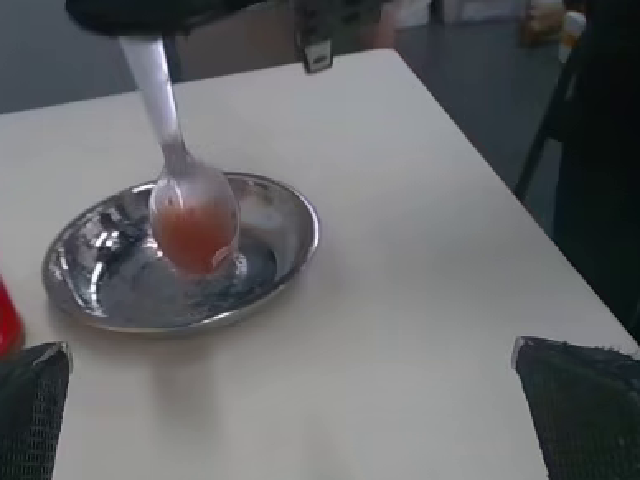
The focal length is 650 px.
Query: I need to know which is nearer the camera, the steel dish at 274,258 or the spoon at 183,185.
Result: The spoon.
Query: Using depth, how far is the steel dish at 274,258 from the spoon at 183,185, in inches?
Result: 4.0 inches.
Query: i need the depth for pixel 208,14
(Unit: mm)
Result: 206 millimeters.
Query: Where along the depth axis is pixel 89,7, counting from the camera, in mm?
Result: 204 millimeters.
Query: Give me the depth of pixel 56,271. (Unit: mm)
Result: 314 millimeters.
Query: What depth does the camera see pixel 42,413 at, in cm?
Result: 8.4 centimeters.
